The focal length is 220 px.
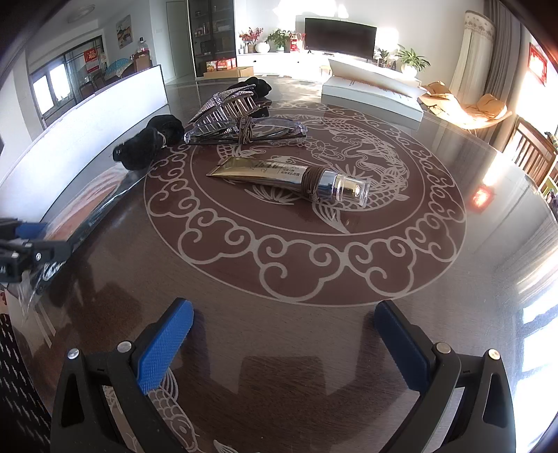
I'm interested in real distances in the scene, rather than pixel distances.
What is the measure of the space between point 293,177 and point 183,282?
0.10 m

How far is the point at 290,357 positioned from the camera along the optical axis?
96 mm

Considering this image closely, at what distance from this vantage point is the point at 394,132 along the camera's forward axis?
10.04 inches

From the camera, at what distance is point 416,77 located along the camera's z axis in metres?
1.65

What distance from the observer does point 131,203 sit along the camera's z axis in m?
0.16

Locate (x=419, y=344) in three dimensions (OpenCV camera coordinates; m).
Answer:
(0.053, 0.041, 0.064)

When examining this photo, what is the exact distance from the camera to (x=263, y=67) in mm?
2242

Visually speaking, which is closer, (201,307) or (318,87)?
(201,307)

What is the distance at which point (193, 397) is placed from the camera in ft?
0.26

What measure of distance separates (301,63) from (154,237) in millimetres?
2980

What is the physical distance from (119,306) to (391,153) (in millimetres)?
297

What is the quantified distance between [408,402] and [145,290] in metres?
0.17

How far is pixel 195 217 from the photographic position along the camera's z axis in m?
0.15

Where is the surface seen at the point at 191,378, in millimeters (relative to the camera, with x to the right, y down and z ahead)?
(-48, 73, 87)

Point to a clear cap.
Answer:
(352, 190)

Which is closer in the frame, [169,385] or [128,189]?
[169,385]

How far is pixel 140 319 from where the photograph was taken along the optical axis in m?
0.10

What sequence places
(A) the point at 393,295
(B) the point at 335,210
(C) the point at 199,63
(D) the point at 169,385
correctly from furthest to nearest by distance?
(C) the point at 199,63 → (B) the point at 335,210 → (A) the point at 393,295 → (D) the point at 169,385
